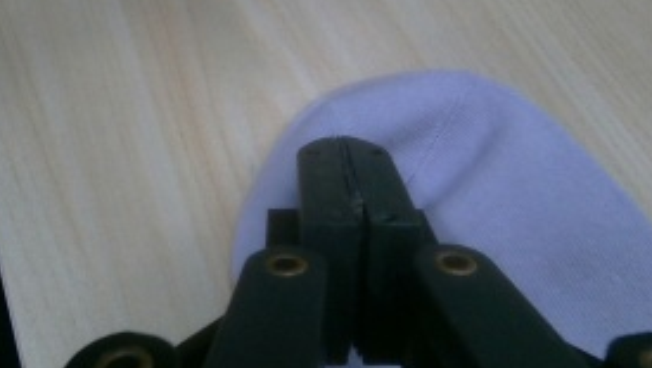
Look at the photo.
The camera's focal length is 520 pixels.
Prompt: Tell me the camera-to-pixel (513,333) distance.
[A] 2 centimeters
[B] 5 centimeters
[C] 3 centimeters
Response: B

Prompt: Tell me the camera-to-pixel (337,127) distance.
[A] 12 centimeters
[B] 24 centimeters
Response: A

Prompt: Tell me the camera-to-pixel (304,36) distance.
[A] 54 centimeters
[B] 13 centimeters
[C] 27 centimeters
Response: B

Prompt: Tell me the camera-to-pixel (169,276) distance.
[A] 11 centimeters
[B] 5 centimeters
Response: A

